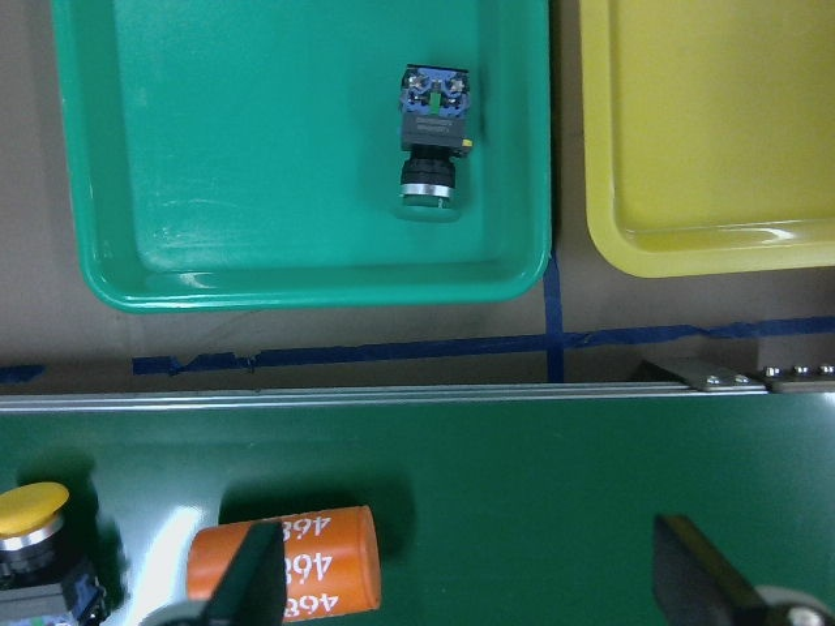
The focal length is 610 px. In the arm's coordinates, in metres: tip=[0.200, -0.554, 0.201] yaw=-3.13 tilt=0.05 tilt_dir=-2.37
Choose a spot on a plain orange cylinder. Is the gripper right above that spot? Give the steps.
Plain orange cylinder: pixel (332, 560)
Spot straight below the gripper: (436, 410)
Error right in the picture ≈ -0.049 m
Error up in the picture ≈ -0.057 m
Picture right, in the arm's axes = (cos(yaw), sin(yaw)) = (cos(-3.13), sin(-3.13)) = (-1.000, -0.012)
Picture up, in the arm's axes = (-sin(yaw), cos(yaw)) = (0.012, -1.000)
Move = error right × picture right + error up × picture up = -0.049 × (-1.000, -0.012) + (-0.057) × (0.012, -1.000) = (0.048, 0.058) m
Goal = tip + move = (0.200, -0.554) + (0.048, 0.058) = (0.248, -0.496) m
Length of the move = √(0.048² + 0.058²) = 0.075 m
Lined up (within 0.02 m)? 0.075 ≥ 0.02, so no
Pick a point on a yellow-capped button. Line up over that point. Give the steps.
Yellow-capped button: pixel (30, 505)
Spot straight below the gripper: (436, 410)
Error right in the picture ≈ -0.187 m
Error up in the picture ≈ -0.036 m
Picture right, in the arm's axes = (cos(yaw), sin(yaw)) = (cos(-3.13), sin(-3.13)) = (-1.000, -0.012)
Picture up, in the arm's axes = (-sin(yaw), cos(yaw)) = (0.012, -1.000)
Move = error right × picture right + error up × picture up = -0.187 × (-1.000, -0.012) + (-0.036) × (0.012, -1.000) = (0.187, 0.038) m
Goal = tip + move = (0.200, -0.554) + (0.187, 0.038) = (0.387, -0.516) m
Length of the move = √(0.187² + 0.038²) = 0.191 m
Lined up already (within 0.02 m)? 0.191 ≥ 0.02, so no
